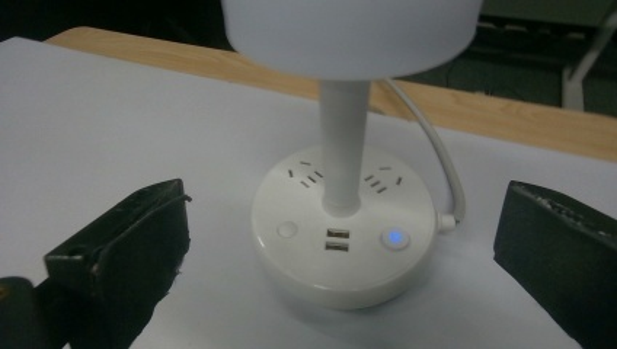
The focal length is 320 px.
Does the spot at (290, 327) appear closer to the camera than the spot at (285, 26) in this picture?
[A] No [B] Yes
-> [A]
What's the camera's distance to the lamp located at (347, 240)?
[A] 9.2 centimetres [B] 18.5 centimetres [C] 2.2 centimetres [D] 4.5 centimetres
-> [B]
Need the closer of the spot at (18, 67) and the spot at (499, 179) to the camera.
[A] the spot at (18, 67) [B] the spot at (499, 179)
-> [B]
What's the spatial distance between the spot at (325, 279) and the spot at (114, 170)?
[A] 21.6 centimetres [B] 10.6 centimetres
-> [A]
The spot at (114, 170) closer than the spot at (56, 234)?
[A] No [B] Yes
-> [A]
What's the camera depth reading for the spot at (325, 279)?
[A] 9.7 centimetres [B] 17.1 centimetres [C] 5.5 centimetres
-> [B]
